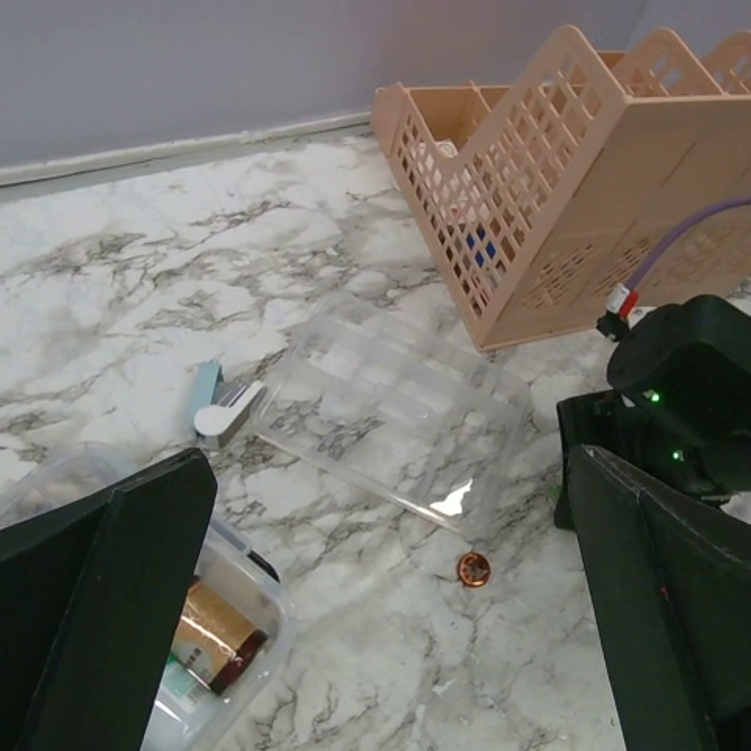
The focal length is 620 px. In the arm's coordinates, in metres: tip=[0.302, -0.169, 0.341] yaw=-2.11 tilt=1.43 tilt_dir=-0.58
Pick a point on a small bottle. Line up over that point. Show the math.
Small bottle: pixel (216, 642)
Where the gripper would land: (291, 654)
Error right in the picture ≈ -0.048 m
Error up in the picture ≈ 0.000 m
Picture right, in the arm's axes = (cos(yaw), sin(yaw)) = (cos(-2.11), sin(-2.11)) = (-0.513, -0.858)
Picture up, in the arm's axes = (-sin(yaw), cos(yaw)) = (0.858, -0.513)
Move = error right · picture right + error up · picture up = -0.048 · (-0.513, -0.858) + 0.000 · (0.858, -0.513) = (0.025, 0.041) m
Target = tip + move = (0.302, -0.169) + (0.025, 0.041) = (0.327, -0.128) m
Length of the move = √(0.025² + 0.041²) = 0.048 m
Lined up before moving (within 0.02 m)? 0.048 ≥ 0.02, so no
